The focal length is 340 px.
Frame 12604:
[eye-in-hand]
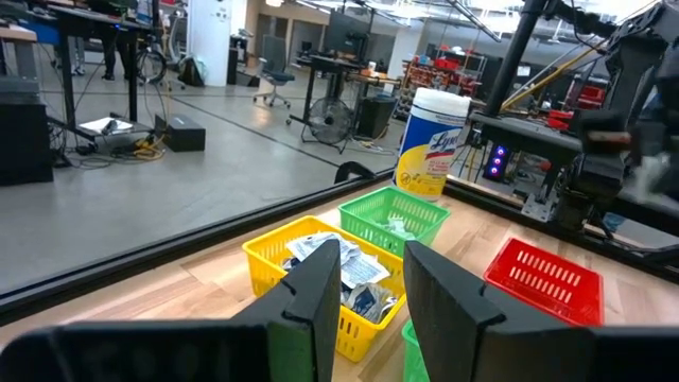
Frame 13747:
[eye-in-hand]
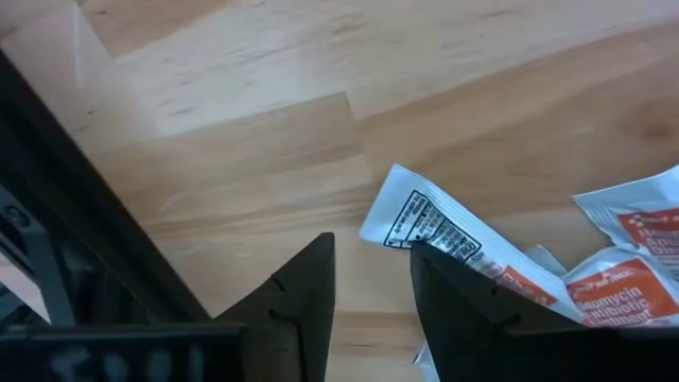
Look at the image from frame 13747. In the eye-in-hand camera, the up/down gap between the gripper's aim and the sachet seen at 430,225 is 0.011 m up.
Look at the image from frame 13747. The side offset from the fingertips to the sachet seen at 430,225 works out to 0.017 m to the right.
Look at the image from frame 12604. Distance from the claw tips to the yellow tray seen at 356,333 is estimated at 0.225 m.
